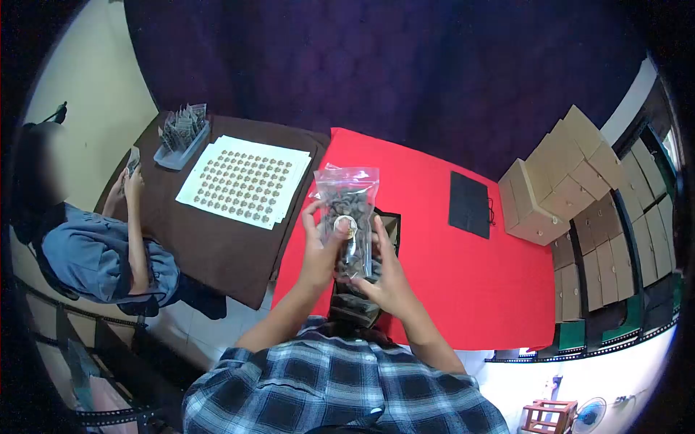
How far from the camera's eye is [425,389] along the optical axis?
220 millimetres

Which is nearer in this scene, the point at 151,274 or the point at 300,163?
the point at 151,274

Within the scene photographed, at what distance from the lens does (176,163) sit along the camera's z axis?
0.78 m

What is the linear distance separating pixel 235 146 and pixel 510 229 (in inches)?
52.07

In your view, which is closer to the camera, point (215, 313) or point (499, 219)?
point (499, 219)

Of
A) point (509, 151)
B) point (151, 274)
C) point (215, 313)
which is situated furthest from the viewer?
point (215, 313)

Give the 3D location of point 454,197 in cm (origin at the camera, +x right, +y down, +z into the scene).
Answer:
(44.0, -10.0, 87.3)

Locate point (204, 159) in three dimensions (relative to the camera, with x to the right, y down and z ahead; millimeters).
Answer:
(-688, -284, 846)

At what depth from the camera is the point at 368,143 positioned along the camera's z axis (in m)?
0.92

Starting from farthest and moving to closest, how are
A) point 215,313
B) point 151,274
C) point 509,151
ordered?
point 215,313 > point 509,151 > point 151,274

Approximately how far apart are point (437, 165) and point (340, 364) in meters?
0.88

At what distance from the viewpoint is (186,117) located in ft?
2.49

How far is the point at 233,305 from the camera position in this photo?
4.351ft

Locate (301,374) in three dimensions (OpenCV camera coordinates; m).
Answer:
(-0.060, 0.189, 0.219)

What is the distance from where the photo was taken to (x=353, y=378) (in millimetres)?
234

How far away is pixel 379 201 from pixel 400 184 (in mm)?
127

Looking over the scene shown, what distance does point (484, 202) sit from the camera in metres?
0.89

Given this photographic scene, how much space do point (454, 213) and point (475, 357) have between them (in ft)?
4.21

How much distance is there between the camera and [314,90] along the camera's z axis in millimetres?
789

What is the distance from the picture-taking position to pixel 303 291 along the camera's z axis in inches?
12.22

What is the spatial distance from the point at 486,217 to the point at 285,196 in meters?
0.85

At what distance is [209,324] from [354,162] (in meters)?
1.53
